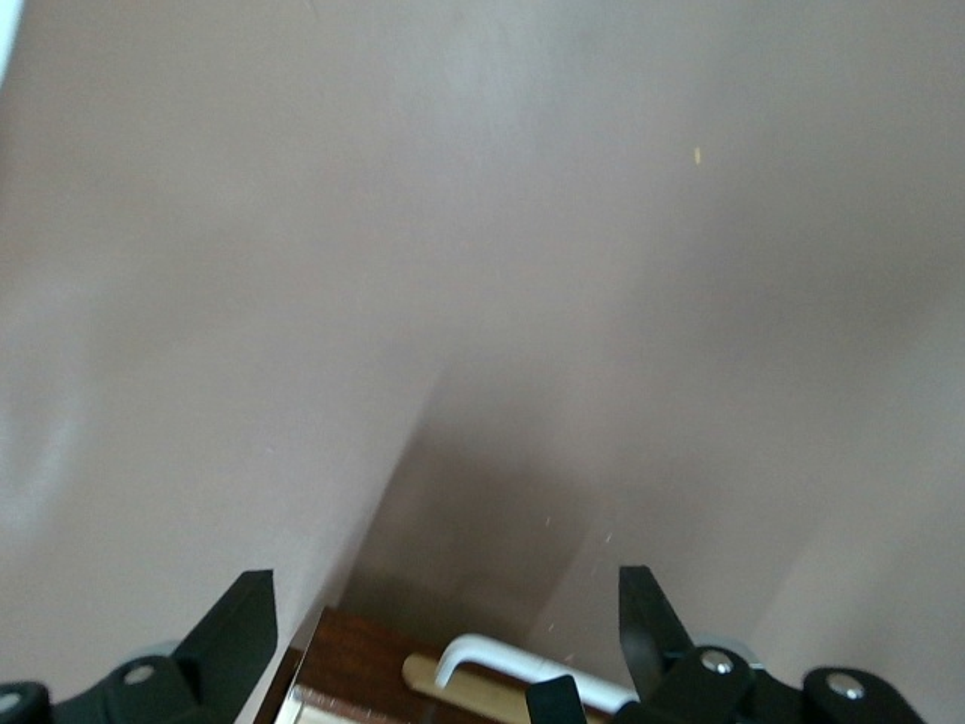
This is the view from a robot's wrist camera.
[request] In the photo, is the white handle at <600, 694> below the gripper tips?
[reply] yes
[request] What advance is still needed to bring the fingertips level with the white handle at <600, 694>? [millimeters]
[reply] about 183 millimeters
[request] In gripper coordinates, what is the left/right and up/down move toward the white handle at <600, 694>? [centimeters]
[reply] right by 8.5 centimeters, down by 17.1 centimeters
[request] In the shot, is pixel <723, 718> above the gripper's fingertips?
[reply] no
